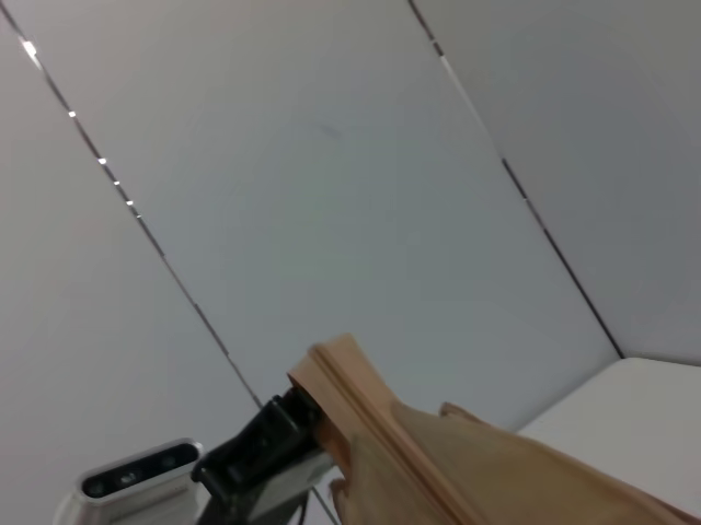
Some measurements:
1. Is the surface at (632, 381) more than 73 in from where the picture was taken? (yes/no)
no
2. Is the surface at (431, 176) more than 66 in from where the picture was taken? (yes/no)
no
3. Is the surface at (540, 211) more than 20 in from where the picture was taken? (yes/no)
yes
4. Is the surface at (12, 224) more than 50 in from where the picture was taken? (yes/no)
no
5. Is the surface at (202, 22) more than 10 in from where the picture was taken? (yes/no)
yes
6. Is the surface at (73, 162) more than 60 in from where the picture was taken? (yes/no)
no
